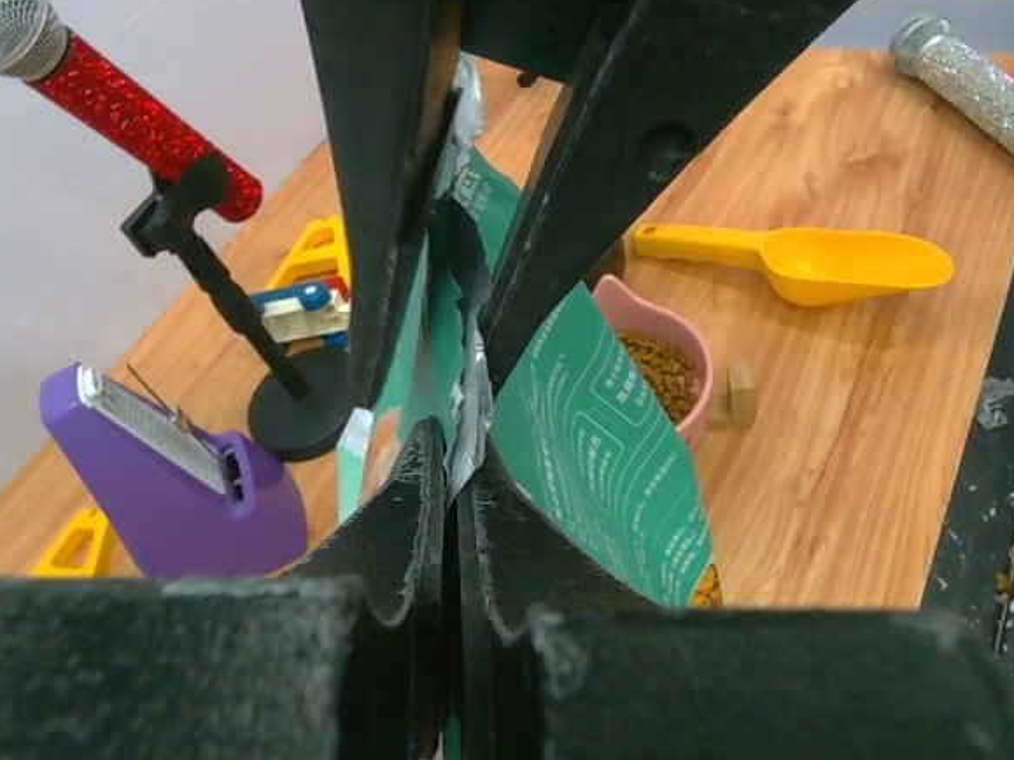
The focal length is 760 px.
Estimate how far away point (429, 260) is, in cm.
14.8
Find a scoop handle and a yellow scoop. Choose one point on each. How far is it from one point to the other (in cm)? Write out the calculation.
Scoop handle: pixel (717, 244), depth ≈ 57.1 cm
Yellow scoop: pixel (825, 265), depth ≈ 52.1 cm
Offset across the image ≈ 6.2 cm
Depth offset = 57.1 - 52.1 = 5.0 cm
Total distance = √(offset across the image² + depth offset²) = √(6.2² + 5.0²) = 8.0 cm
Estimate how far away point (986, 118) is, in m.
0.589
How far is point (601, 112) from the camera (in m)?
0.101
